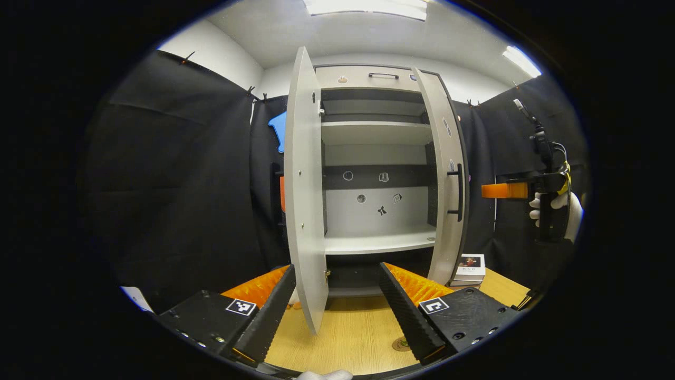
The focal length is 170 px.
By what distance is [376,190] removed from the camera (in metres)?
0.756

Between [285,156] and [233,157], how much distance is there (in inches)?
34.80

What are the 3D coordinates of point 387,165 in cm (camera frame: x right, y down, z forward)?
(23.8, -13.8, 74.9)

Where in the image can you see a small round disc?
(401,344)

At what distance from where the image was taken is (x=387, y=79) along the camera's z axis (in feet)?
1.510

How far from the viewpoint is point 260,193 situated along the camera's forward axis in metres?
1.093

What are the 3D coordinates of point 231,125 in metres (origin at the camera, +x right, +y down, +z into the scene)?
(-0.668, -0.481, 0.839)

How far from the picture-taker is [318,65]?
18.81 inches

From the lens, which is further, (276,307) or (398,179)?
(398,179)

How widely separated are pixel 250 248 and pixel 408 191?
105.2cm

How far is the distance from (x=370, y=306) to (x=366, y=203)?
525 mm

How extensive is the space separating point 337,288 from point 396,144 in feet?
2.445

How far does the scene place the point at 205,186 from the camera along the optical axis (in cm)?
69.9

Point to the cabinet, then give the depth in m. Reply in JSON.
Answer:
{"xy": [377, 159], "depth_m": 0.749}

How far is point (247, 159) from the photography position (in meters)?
1.019

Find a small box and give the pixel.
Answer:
(469,267)

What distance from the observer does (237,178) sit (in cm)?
93.4

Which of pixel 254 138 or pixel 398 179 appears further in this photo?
pixel 254 138

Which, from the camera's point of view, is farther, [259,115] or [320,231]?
[259,115]

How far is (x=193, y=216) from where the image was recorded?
2.024 feet
